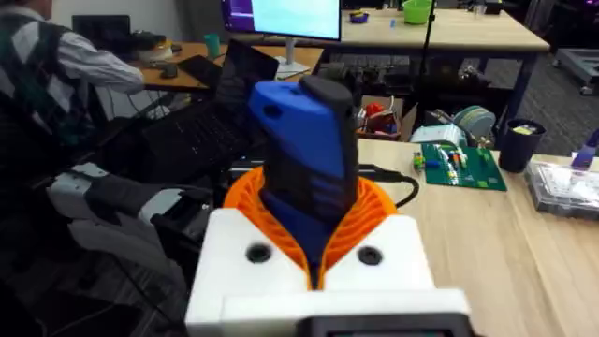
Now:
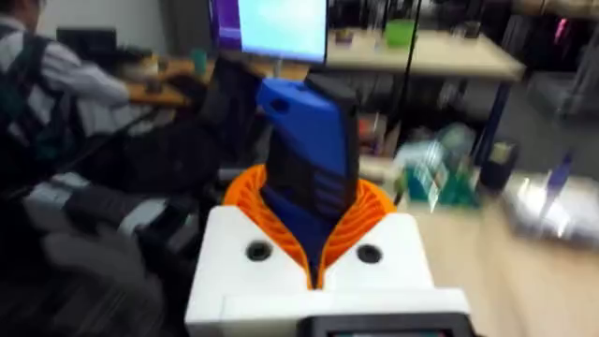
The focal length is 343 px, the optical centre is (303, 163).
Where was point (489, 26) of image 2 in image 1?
[512, 2]
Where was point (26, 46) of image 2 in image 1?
[42, 35]
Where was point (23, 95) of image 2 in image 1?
[43, 85]
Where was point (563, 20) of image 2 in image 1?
out of view
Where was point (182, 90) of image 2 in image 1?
[195, 74]
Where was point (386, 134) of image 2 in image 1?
[402, 117]
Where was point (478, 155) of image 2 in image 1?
[499, 135]
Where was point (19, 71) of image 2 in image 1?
[37, 61]
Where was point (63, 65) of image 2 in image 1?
[78, 53]
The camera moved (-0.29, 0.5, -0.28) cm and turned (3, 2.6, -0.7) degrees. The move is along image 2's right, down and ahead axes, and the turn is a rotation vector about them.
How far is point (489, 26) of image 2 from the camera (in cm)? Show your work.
Same point in image 1: (512, 2)
Lens distortion: small
Without the rotation = (512, 2) rotated by (-3, -2.6, 0.7) degrees = (489, 30)
Parallax in y = 30 - 26 = 4 px, too small to triangulate
Estimated depth ~ 386.2 cm
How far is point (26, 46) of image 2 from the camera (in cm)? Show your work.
Same point in image 1: (42, 35)
Lens distortion: small
Without the rotation = (42, 35) rotated by (-3, -2.6, 0.7) degrees = (23, 48)
Parallax in x = 23 - 26 = -3 px, too small to triangulate
Estimated depth ~ 101.4 cm
